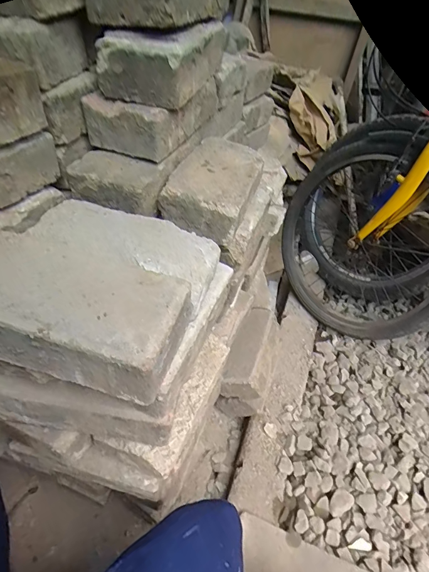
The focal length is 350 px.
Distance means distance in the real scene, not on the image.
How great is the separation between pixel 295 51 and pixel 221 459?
1.633 metres

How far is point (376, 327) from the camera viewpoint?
0.864 m

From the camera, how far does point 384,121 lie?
89.0 cm

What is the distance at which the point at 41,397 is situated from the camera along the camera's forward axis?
0.363 meters

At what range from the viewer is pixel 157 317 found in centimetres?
29.4

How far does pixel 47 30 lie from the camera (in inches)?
14.15

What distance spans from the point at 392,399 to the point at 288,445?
0.844 feet

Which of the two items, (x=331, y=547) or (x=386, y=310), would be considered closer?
(x=331, y=547)

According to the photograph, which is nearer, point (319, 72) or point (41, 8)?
point (41, 8)

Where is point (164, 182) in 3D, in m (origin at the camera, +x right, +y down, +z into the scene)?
(-0.064, -0.133, 0.452)

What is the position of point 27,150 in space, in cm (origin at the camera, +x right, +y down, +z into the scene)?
(-20.2, -14.6, 37.7)

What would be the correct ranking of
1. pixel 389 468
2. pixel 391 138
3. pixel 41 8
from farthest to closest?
pixel 391 138
pixel 389 468
pixel 41 8

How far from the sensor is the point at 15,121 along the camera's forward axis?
0.345 meters

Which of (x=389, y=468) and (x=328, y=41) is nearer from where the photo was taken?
(x=389, y=468)

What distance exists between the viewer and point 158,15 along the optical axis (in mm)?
364

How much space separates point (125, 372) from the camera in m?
0.273

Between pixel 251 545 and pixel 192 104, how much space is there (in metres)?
0.729

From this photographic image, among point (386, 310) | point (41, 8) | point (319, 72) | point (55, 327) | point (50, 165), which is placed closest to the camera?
point (55, 327)

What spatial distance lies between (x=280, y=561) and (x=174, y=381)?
0.489m

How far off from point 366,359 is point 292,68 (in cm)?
127.1

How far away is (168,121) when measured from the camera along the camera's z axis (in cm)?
43.1

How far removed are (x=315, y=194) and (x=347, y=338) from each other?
1.515ft

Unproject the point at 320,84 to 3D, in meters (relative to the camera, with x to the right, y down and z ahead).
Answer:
(0.429, -0.818, 1.418)
